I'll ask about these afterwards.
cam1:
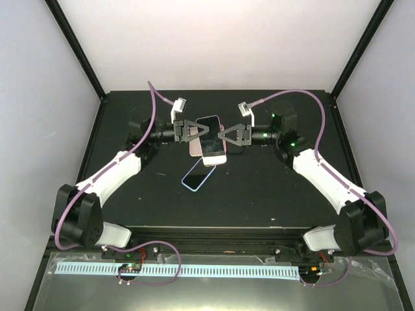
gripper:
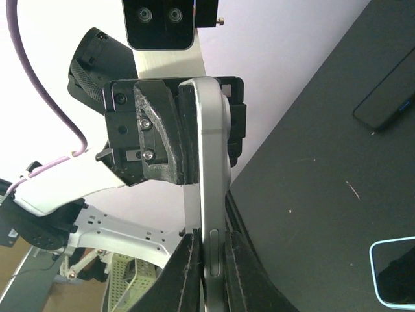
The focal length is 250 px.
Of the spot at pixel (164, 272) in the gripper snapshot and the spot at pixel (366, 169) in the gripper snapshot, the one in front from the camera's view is the spot at pixel (164, 272) in the gripper snapshot.
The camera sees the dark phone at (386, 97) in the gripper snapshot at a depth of 41.8 cm.
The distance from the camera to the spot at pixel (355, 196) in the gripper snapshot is 39.6 cm.
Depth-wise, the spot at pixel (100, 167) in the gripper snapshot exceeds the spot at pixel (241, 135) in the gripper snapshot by 10.9 cm.
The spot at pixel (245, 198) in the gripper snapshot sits 65.8 cm from the camera.
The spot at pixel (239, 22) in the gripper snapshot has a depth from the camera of 62.0 cm.
